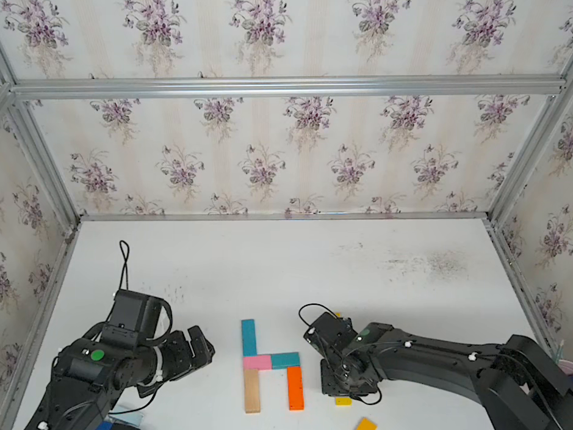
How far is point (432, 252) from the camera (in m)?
1.154
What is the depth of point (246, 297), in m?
1.065
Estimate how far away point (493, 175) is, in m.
1.187
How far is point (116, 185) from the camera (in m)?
1.183
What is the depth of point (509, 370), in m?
0.521
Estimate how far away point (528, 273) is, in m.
1.165
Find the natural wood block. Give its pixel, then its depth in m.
(251, 382), 0.916 m
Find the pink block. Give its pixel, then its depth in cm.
(259, 362), 94.2 cm
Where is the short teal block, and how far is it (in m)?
(280, 361), 0.942 m
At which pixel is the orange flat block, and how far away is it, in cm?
(296, 402), 89.1 cm
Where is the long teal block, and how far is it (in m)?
(249, 348), 0.969 m
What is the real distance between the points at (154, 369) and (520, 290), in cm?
95.2
